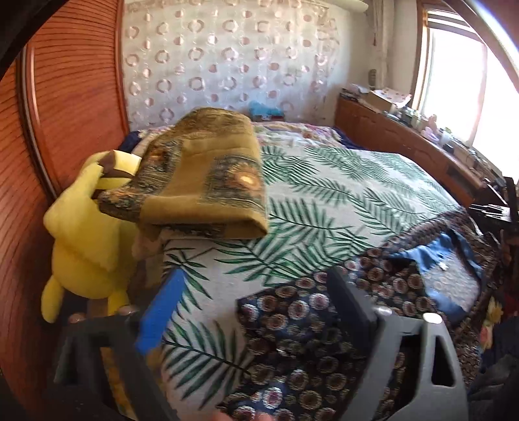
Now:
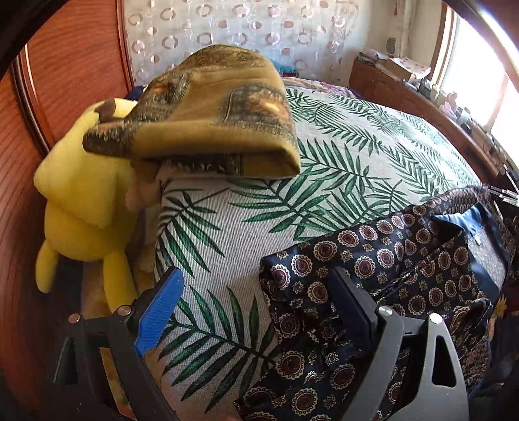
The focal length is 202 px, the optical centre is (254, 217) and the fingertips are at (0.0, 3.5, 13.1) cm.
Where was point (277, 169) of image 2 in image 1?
[250, 233]
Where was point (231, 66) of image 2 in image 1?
[215, 132]
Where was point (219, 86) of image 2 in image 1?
[204, 157]
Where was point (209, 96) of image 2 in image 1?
[197, 168]
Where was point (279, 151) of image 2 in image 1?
[250, 221]
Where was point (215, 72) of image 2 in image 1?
[202, 139]
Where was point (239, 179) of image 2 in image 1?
[222, 240]
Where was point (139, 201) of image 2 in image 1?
[143, 254]
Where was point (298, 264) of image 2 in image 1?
[265, 302]
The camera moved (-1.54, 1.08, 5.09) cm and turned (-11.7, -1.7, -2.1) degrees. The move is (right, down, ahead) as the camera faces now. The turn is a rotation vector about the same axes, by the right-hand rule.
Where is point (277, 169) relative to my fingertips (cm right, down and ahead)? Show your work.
Same point in image 1: (250, 233)
Lens distortion: small
Corrected for the turn = (250, 233) rotated by (11.7, 1.7, 2.1) degrees = (256, 192)
Parallax in y = 192 - 169 = 23 px
Pixels from centre = 192 - 217 = -25 px
Depth = (focal length * move down - pixels from centre * move ahead) / parallax = (202 * 1.08 - (-25) * 5.09) / 23 = (218.16 - (-127.25)) / 23 = 345.41 / 23 = 15.0 cm
Right of the camera = (x - centre x) * depth / focal length = (277 - 254) * 15.0 / 202 = 1.7 cm
Down from the camera = (y - centre y) * depth / focal length = (169 - 217) * 15.0 / 202 = -3.6 cm
Offset = (right, down, depth) - fingertips = (1.7, -3.6, 15.0) - (0.0, 3.5, 13.1) = (1.7, -7.1, 1.9) cm
Between the fingers? no
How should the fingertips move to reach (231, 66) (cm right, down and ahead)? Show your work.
Same point in image 1: (215, 132)
Lens distortion: too large to triangulate
Estimated depth: about 22.2 cm
Right of the camera: about -3.3 cm
Down from the camera: about -21.3 cm
Offset = (right, down, depth) - fingertips = (-3.3, -21.3, 22.2) - (0.0, 3.5, 13.1) = (-3.3, -24.8, 9.1) cm
Between the fingers? no
